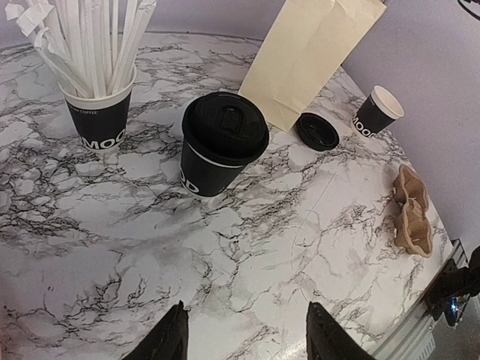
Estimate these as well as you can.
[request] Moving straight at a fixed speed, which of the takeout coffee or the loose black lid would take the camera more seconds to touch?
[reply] The loose black lid
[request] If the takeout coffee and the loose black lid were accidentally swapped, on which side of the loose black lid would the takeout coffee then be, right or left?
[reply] Right
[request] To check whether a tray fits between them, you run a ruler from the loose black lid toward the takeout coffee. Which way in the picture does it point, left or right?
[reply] Left
